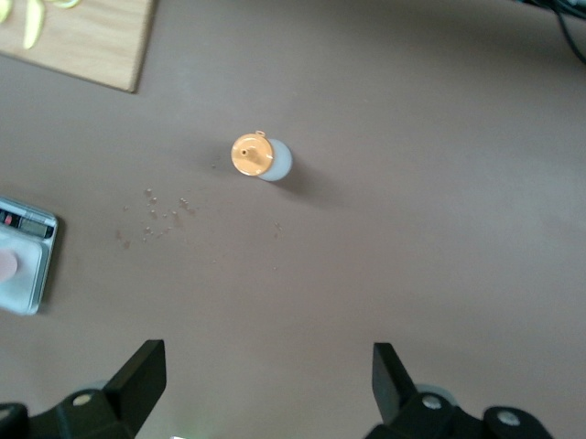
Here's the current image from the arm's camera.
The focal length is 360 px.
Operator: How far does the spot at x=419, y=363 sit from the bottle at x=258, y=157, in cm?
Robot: 46.0 centimetres
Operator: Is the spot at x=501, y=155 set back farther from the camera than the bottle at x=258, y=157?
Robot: yes
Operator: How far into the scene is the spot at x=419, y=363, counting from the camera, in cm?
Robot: 62.4 centimetres
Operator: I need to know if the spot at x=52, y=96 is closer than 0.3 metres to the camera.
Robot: no
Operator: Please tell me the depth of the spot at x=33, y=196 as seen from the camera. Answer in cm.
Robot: 67.2 centimetres
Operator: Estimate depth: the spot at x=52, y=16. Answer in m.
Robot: 0.609 metres
